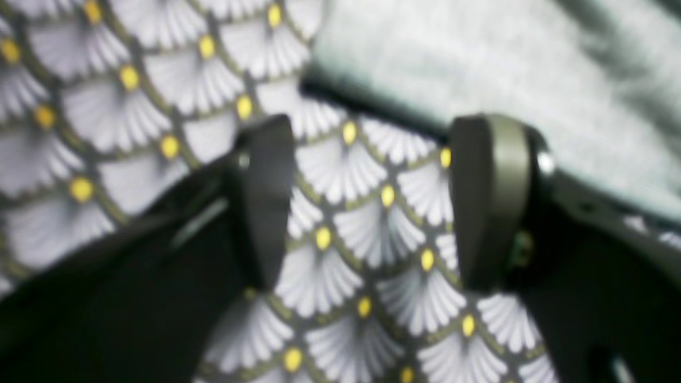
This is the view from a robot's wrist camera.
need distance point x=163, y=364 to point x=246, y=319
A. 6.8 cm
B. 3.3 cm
A
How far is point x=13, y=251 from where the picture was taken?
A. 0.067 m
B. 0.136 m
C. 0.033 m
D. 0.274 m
B
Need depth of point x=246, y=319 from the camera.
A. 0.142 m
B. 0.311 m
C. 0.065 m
A
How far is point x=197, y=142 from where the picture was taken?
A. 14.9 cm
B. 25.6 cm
A
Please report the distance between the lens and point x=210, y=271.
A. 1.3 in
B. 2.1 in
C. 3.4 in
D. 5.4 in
C
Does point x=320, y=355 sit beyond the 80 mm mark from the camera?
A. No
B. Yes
B
